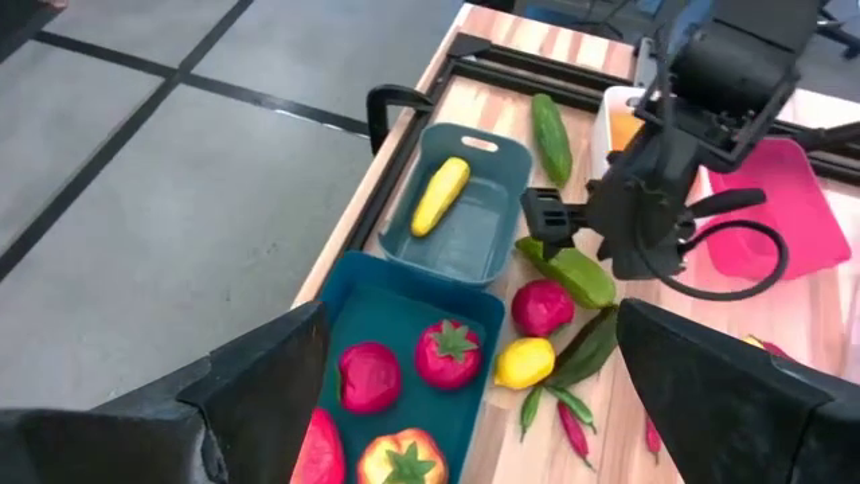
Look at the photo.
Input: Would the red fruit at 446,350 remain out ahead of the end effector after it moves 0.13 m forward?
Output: yes
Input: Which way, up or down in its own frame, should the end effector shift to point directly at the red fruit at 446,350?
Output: Move the gripper down.
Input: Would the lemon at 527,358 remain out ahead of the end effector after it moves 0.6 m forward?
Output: no
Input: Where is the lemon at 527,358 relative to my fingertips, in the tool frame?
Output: It's 0.08 m right, 0.20 m down and 0.28 m forward in the gripper's frame.
